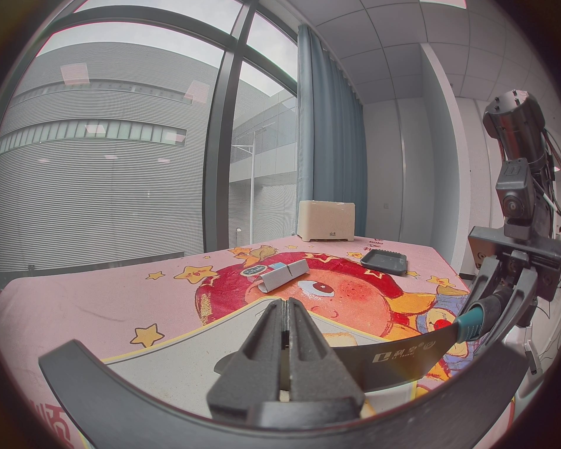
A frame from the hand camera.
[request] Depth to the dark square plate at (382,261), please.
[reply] approximately 0.359 m
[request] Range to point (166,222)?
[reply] approximately 0.625 m
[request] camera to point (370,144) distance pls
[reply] approximately 2.256 m
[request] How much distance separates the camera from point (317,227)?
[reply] approximately 0.580 m
